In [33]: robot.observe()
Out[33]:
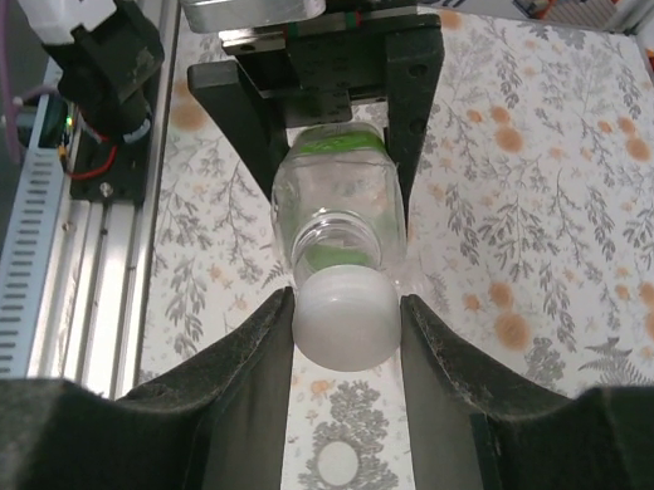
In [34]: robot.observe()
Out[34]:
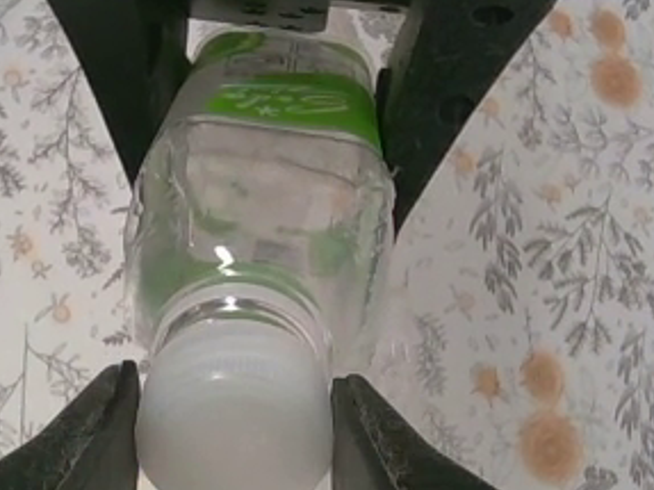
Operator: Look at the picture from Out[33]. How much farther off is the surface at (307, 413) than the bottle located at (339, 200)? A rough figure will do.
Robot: Around 270 millimetres deeper.
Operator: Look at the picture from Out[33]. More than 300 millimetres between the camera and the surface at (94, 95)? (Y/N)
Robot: Y.
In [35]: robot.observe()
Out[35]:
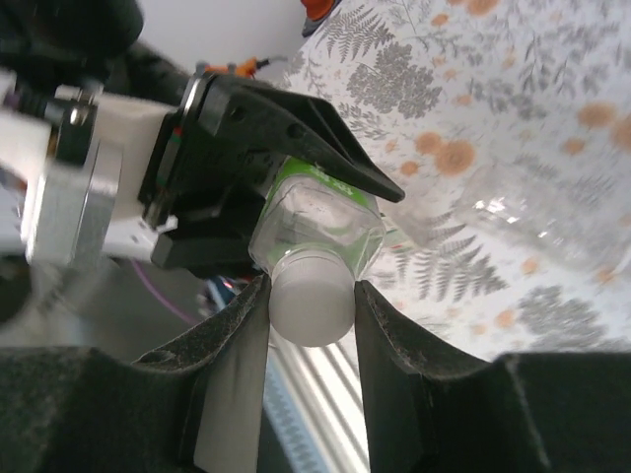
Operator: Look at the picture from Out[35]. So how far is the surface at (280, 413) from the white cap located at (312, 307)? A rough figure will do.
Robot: It comes to 410 millimetres.
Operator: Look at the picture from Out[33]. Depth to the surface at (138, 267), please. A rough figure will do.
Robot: The surface at (138, 267) sits about 496 millimetres away.
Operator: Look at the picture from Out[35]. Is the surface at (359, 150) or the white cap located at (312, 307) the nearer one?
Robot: That would be the white cap located at (312, 307).
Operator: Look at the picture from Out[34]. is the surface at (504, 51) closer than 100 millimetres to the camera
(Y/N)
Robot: N.
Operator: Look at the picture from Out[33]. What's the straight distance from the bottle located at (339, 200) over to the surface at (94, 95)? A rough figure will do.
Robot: It comes to 356 millimetres.
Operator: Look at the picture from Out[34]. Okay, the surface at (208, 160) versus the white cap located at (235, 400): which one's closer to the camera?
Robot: The white cap located at (235, 400) is nearer the lens.
